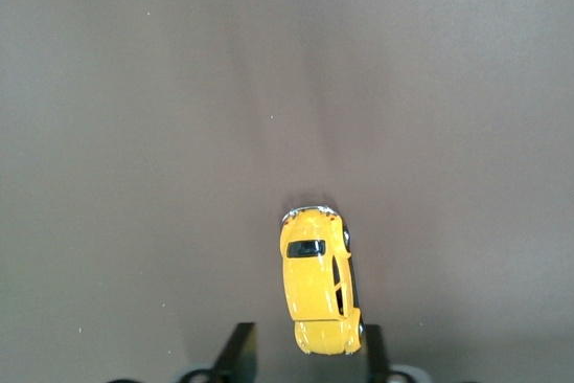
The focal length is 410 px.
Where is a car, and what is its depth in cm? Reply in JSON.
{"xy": [319, 283], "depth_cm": 25.8}
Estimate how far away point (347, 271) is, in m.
0.270
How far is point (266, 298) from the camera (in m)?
0.308
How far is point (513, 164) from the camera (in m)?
0.253
